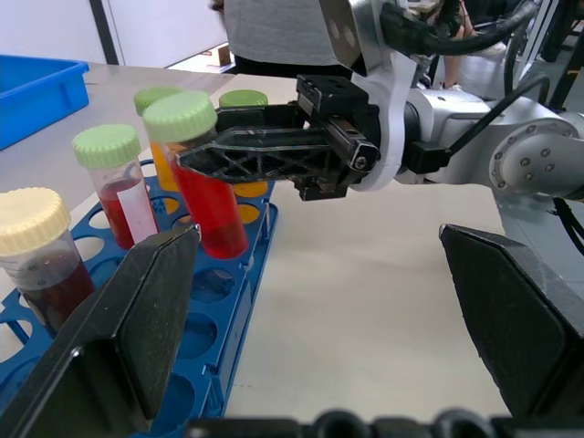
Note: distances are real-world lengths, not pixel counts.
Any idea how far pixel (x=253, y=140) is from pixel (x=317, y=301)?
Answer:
13 cm
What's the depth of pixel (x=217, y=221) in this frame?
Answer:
21 cm
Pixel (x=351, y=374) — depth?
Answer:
22 cm
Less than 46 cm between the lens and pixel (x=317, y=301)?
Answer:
yep
